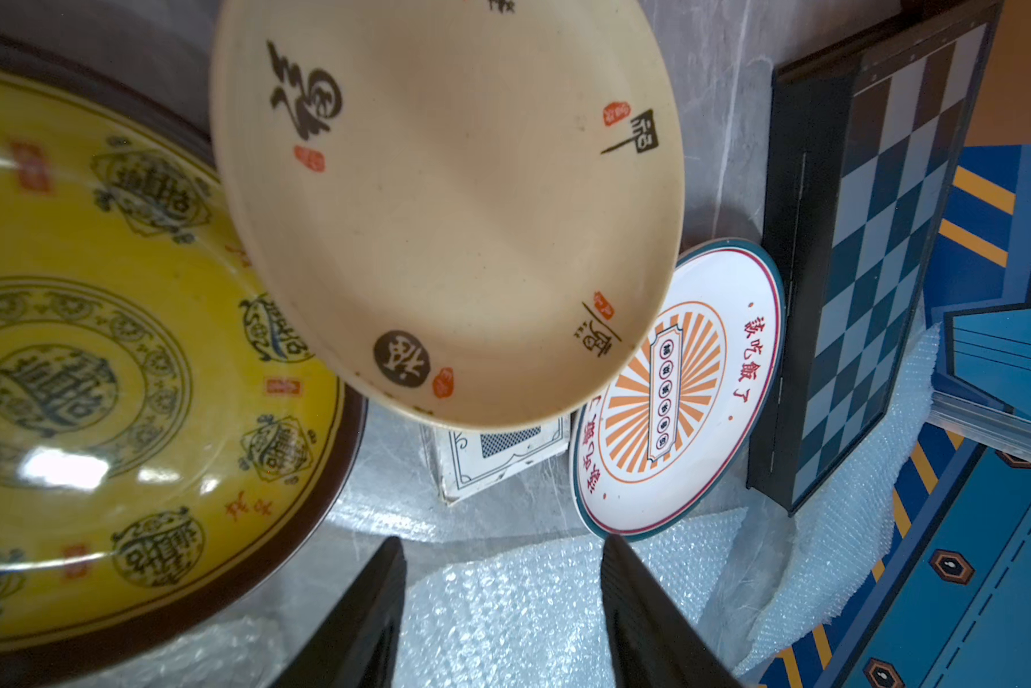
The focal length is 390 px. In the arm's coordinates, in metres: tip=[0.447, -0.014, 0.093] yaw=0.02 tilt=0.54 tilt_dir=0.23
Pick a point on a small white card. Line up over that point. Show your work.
Small white card: pixel (474, 460)
Where the gripper would land: (429, 436)
Offset right in the image ≈ 0.018 m
Offset up in the image ≈ -0.015 m
Image right, in the arm's axes = (cos(yaw), sin(yaw)) = (cos(0.02), sin(0.02)) = (1.000, 0.020)
Image up, in the arm's axes = (-sin(yaw), cos(yaw)) = (-0.020, 1.000)
Move = offset right × image right + offset up × image up = 0.018 × (1.000, 0.020) + (-0.015) × (-0.020, 1.000) = (0.018, -0.015) m
Goal = tip + move = (0.447, -0.014) + (0.018, -0.015) = (0.465, -0.029) m
Distance to move = √(0.018² + (-0.015)²) = 0.023 m
Already lined up (within 0.02 m)? 0.023 ≥ 0.02, so no
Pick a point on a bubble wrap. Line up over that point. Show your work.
Bubble wrap: pixel (504, 622)
Where the gripper would land: (429, 436)
Offset right in the image ≈ 0.043 m
Offset up in the image ≈ -0.151 m
Image right, in the arm's axes = (cos(yaw), sin(yaw)) = (cos(0.02), sin(0.02)) = (1.000, 0.020)
Image up, in the arm's axes = (-sin(yaw), cos(yaw)) = (-0.020, 1.000)
Move = offset right × image right + offset up × image up = 0.043 × (1.000, 0.020) + (-0.151) × (-0.020, 1.000) = (0.046, -0.150) m
Goal = tip + move = (0.447, -0.014) + (0.046, -0.150) = (0.493, -0.164) m
Distance to move = √(0.046² + (-0.150)²) = 0.157 m
Already lined up (within 0.02 m)? 0.157 ≥ 0.02, so no
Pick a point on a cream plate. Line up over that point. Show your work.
Cream plate: pixel (447, 147)
Where the gripper would land: (429, 436)
Offset right in the image ≈ 0.018 m
Offset up in the image ≈ 0.092 m
Image right, in the arm's axes = (cos(yaw), sin(yaw)) = (cos(0.02), sin(0.02)) = (1.000, 0.020)
Image up, in the arm's axes = (-sin(yaw), cos(yaw)) = (-0.020, 1.000)
Move = offset right × image right + offset up × image up = 0.018 × (1.000, 0.020) + 0.092 × (-0.020, 1.000) = (0.016, 0.092) m
Goal = tip + move = (0.447, -0.014) + (0.016, 0.092) = (0.463, 0.078) m
Distance to move = √(0.016² + 0.092²) = 0.093 m
Already lined up (within 0.02 m)? 0.093 ≥ 0.02, so no
